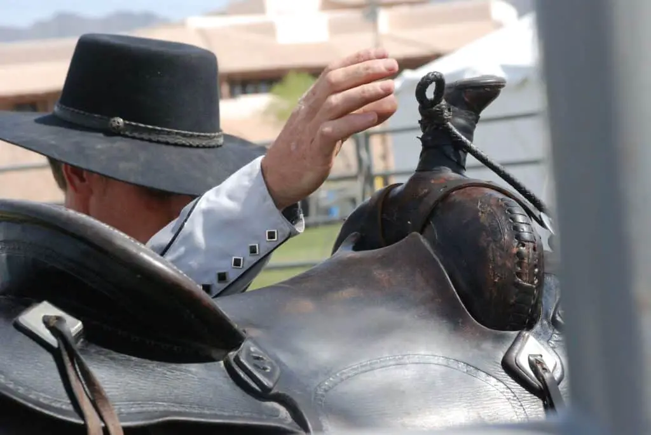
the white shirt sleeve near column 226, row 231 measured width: 14 cm
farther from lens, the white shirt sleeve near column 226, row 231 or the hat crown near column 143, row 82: The hat crown
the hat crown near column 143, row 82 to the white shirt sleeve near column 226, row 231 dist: 38 cm
